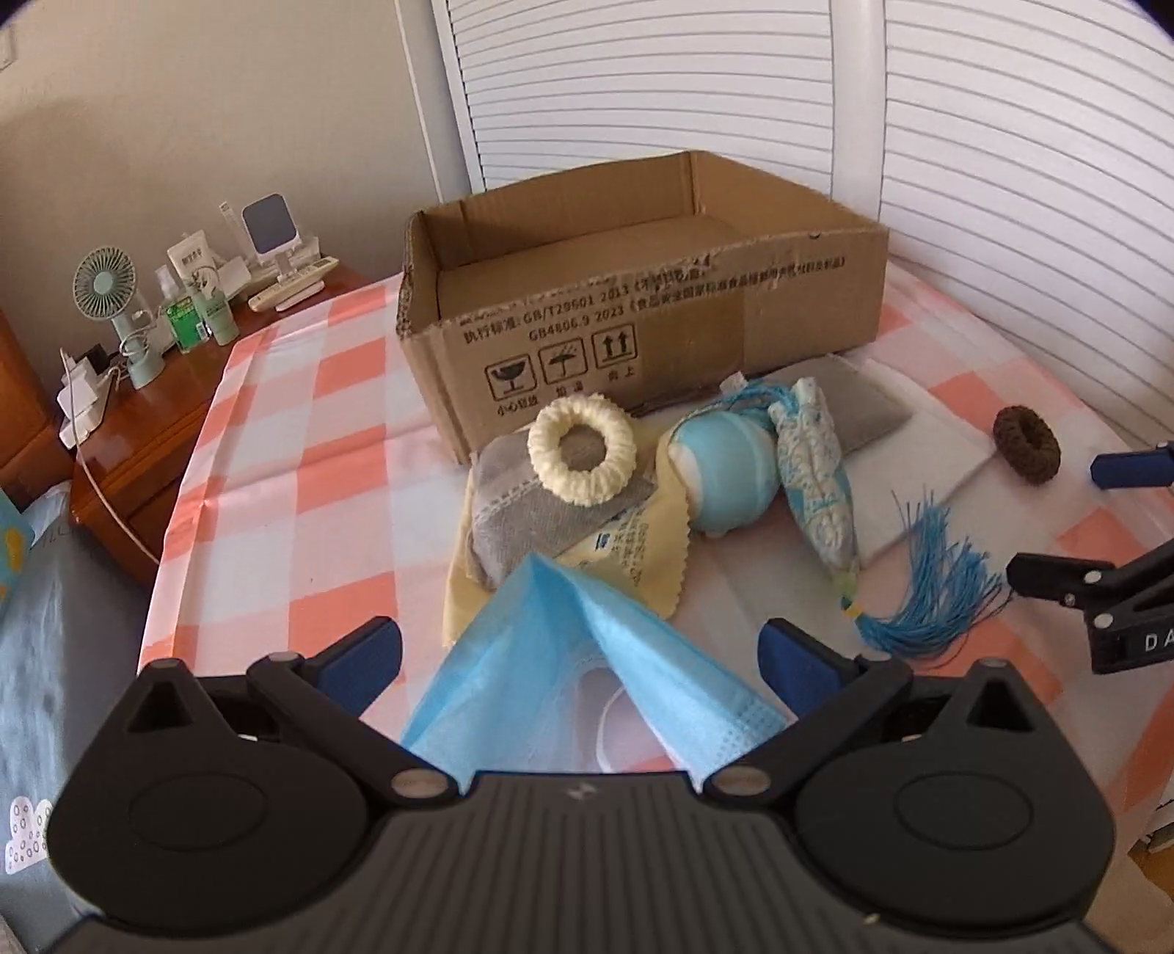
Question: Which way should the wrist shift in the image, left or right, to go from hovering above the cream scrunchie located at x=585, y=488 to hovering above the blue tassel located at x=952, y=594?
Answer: Right.

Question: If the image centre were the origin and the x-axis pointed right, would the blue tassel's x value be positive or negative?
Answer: Positive.

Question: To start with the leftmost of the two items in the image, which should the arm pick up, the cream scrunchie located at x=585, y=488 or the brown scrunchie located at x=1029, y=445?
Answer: The cream scrunchie.

